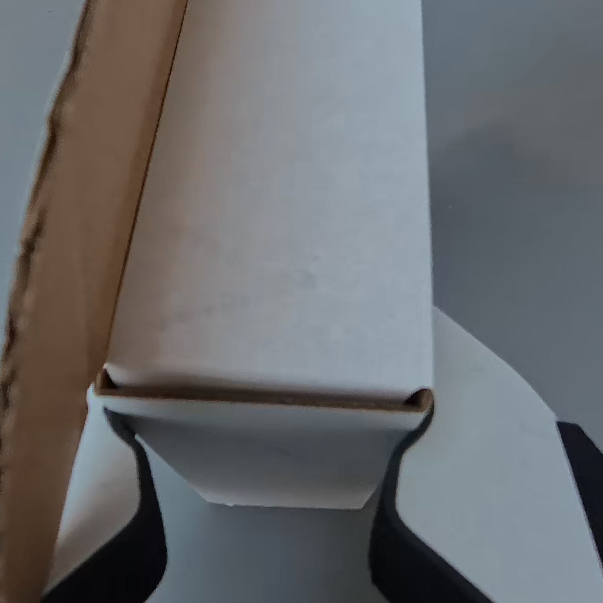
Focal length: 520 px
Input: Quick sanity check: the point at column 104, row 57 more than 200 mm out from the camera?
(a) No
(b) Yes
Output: (a) No
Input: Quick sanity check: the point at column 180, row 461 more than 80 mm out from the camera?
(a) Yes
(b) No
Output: (a) Yes
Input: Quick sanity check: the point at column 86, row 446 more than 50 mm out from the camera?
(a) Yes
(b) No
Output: (a) Yes
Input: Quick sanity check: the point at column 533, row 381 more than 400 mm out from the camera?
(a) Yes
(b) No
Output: (b) No
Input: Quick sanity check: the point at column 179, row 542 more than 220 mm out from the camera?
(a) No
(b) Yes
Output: (a) No
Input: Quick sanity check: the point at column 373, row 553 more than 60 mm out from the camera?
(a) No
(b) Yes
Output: (b) Yes
